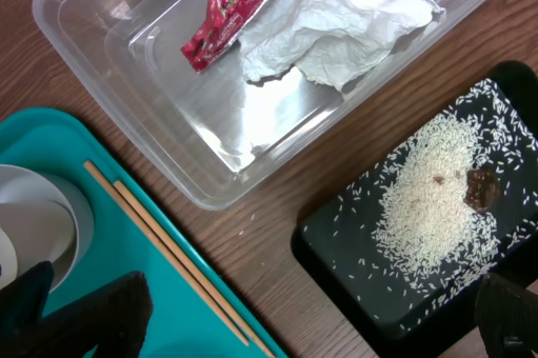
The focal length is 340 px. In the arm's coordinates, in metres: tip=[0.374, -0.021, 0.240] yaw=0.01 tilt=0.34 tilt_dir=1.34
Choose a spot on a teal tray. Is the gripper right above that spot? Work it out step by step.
Teal tray: pixel (42, 141)
Where the gripper would land: (292, 177)
Error right in the picture ≈ -0.236 m
Error up in the picture ≈ 0.035 m
Picture right, in the arm's axes = (cos(yaw), sin(yaw)) = (cos(0.01), sin(0.01)) = (1.000, 0.010)
Picture up, in the arm's axes = (-sin(yaw), cos(yaw)) = (-0.010, 1.000)
Move = error right × picture right + error up × picture up = -0.236 × (1.000, 0.010) + 0.035 × (-0.010, 1.000) = (-0.236, 0.033) m
Target = tip + move = (0.374, -0.021) + (-0.236, 0.033) = (0.138, 0.012) m
Length of the move = √((-0.236)² + 0.033²) = 0.238 m
Lined up (within 0.02 m)? 0.238 ≥ 0.02, so no
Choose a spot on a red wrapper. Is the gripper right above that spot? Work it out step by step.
Red wrapper: pixel (207, 47)
Where the gripper would land: (292, 177)
Error right in the picture ≈ -0.075 m
Error up in the picture ≈ 0.118 m
Picture right, in the arm's axes = (cos(yaw), sin(yaw)) = (cos(0.01), sin(0.01)) = (1.000, 0.010)
Picture up, in the arm's axes = (-sin(yaw), cos(yaw)) = (-0.010, 1.000)
Move = error right × picture right + error up × picture up = -0.075 × (1.000, 0.010) + 0.118 × (-0.010, 1.000) = (-0.076, 0.117) m
Target = tip + move = (0.374, -0.021) + (-0.076, 0.117) = (0.298, 0.096) m
Length of the move = √((-0.076)² + 0.117²) = 0.140 m
Lined up (within 0.02 m)? 0.140 ≥ 0.02, so no
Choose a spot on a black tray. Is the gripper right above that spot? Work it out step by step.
Black tray: pixel (536, 254)
Where the gripper would land: (292, 177)
Error right in the picture ≈ 0.251 m
Error up in the picture ≈ -0.081 m
Picture right, in the arm's axes = (cos(yaw), sin(yaw)) = (cos(0.01), sin(0.01)) = (1.000, 0.010)
Picture up, in the arm's axes = (-sin(yaw), cos(yaw)) = (-0.010, 1.000)
Move = error right × picture right + error up × picture up = 0.251 × (1.000, 0.010) + (-0.081) × (-0.010, 1.000) = (0.252, -0.078) m
Target = tip + move = (0.374, -0.021) + (0.252, -0.078) = (0.626, -0.099) m
Length of the move = √(0.252² + (-0.078)²) = 0.264 m
Lined up (within 0.02 m)? 0.264 ≥ 0.02, so no
